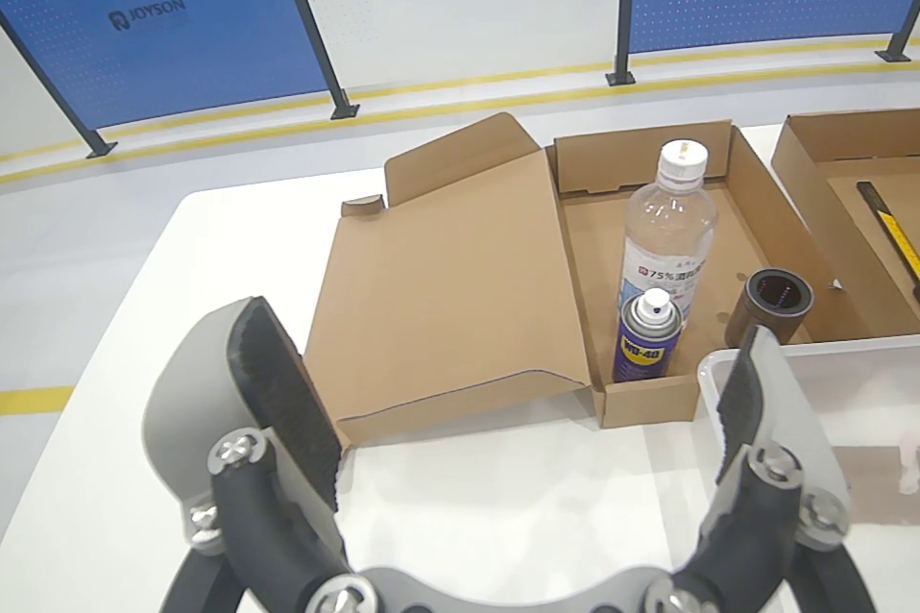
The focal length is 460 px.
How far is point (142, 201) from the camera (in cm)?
210.2
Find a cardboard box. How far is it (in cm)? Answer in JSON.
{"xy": [463, 299], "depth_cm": 42.4}
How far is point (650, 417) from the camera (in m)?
0.367
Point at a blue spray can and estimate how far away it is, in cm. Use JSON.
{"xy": [650, 324], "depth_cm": 31.6}
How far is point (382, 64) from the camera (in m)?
2.351
